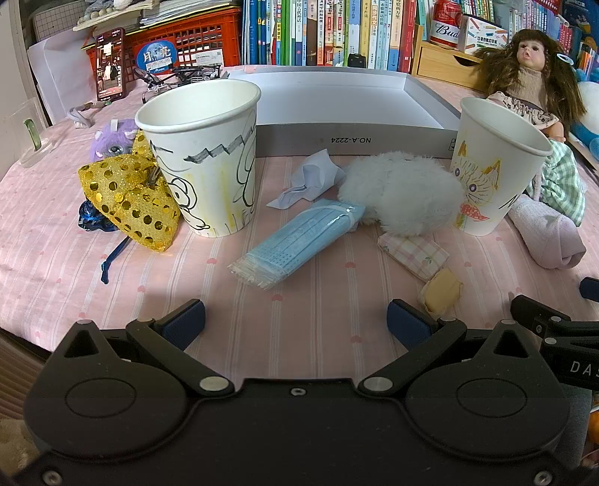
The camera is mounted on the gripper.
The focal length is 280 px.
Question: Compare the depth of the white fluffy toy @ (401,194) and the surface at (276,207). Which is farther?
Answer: In this photo, of the white fluffy toy @ (401,194) and the surface at (276,207), the more distant one is the surface at (276,207).

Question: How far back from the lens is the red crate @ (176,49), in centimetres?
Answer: The distance between the camera and the red crate @ (176,49) comes out to 45.4 centimeters.

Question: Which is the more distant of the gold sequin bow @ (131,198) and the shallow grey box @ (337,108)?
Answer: Depth comparison of the gold sequin bow @ (131,198) and the shallow grey box @ (337,108): the farther is the shallow grey box.

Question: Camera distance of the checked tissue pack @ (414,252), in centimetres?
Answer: The checked tissue pack @ (414,252) has a depth from the camera of 16.3 centimeters.

